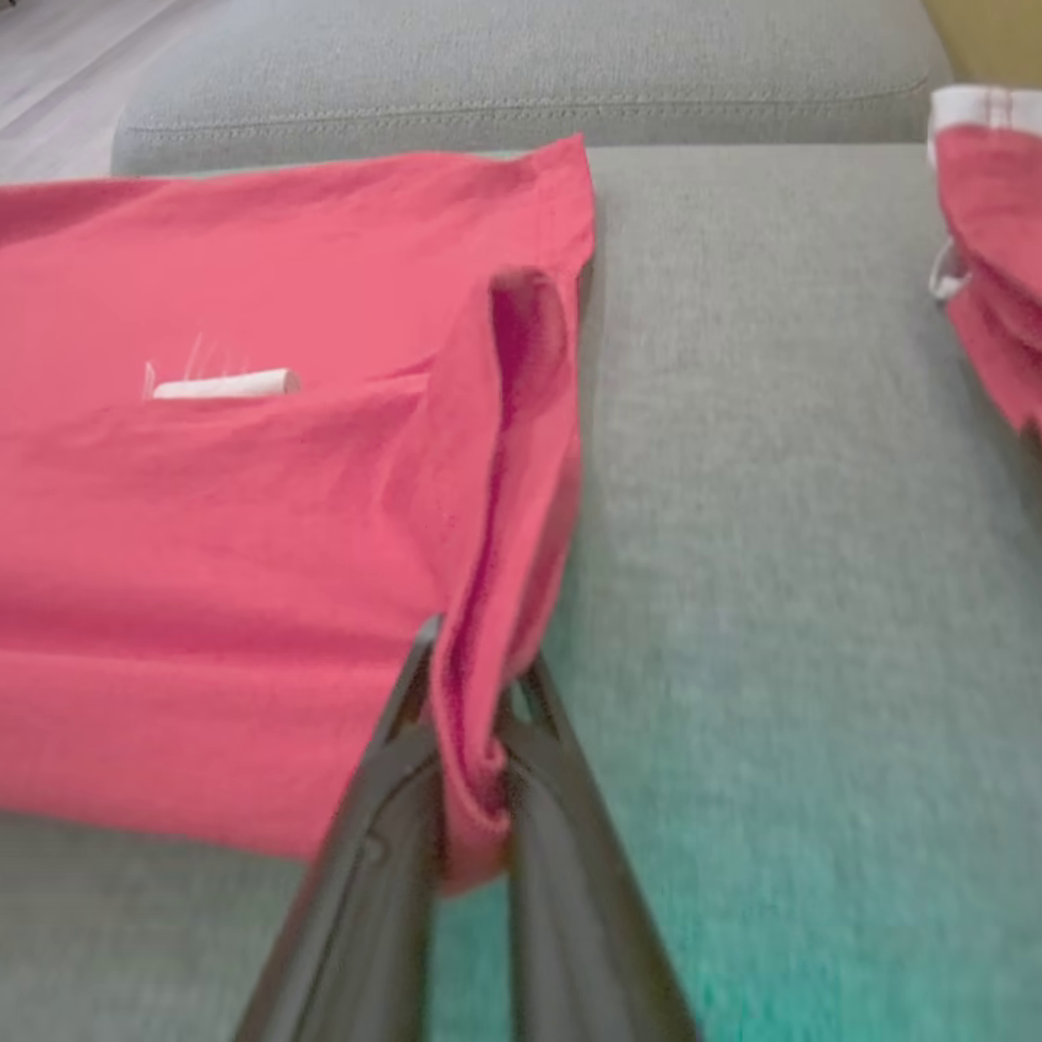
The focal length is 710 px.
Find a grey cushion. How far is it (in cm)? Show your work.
Pixel: (307, 81)
Edges: (137, 89), (942, 53)
Apparent size = √((942 − 137)² + (89 − 53)²) = 806 px
Actual size ≈ 49.8 cm
Depth = focal length × actual size / apparent size = 710 × 49.8 / 806 = 43.9 cm
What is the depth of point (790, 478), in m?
0.145
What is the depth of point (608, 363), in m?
0.171
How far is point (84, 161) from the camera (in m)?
1.307
